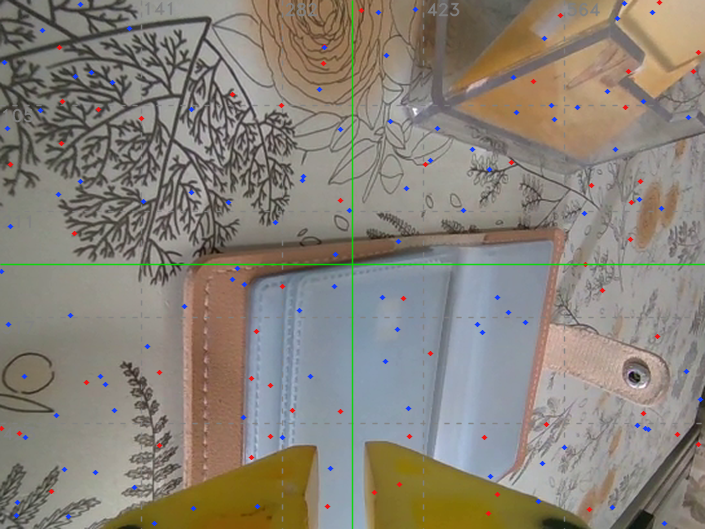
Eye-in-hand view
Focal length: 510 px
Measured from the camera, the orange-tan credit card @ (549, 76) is 12.8 centimetres away.
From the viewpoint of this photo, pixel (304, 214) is 11.4 centimetres away.
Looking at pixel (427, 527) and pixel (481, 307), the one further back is pixel (481, 307).
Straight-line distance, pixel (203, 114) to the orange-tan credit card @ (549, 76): 8.6 centimetres.
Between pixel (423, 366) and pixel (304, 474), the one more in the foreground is pixel (304, 474).
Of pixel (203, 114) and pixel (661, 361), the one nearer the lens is pixel (203, 114).
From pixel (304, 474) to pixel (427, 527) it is 2.0 centimetres.
